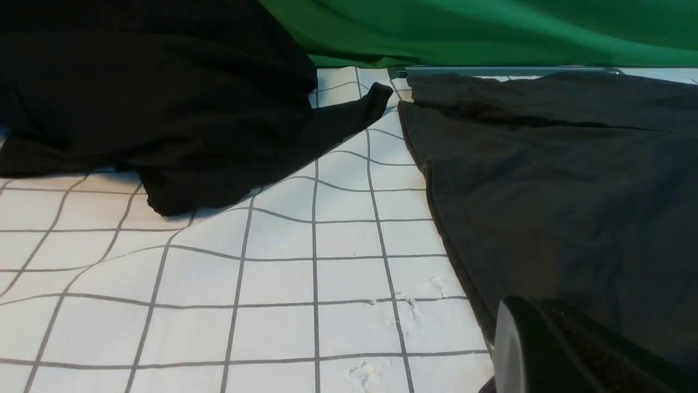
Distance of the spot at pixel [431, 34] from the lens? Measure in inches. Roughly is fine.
Around 23 inches.
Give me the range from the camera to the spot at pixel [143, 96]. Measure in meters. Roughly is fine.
About 0.35 meters from the camera.
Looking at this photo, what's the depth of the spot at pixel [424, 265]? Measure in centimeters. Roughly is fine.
The spot at pixel [424, 265] sits about 33 centimeters away.
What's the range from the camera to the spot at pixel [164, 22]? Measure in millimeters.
Its depth is about 369 millimeters.
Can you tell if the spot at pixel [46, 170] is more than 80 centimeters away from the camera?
no
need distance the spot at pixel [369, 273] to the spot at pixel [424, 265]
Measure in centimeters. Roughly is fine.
4 centimeters
